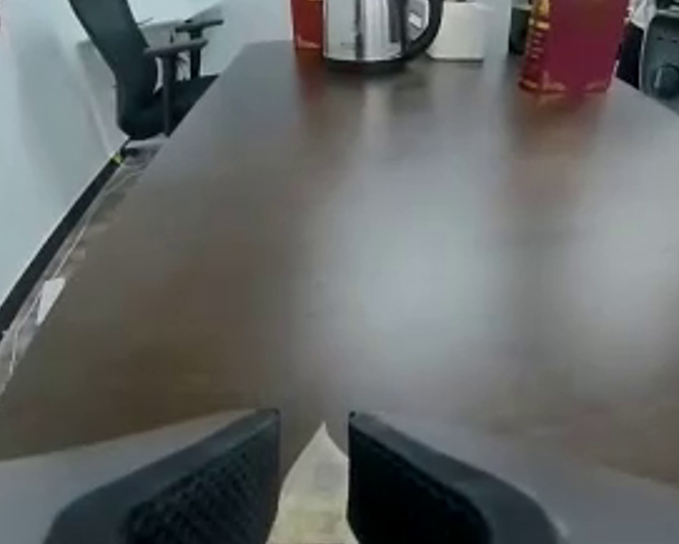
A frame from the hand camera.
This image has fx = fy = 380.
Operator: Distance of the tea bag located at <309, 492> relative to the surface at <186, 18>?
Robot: 2073 mm.
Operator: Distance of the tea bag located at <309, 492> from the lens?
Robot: 164 mm.
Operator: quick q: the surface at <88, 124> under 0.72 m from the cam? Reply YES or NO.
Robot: NO.
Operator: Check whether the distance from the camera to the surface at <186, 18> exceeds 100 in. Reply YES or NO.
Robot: NO.
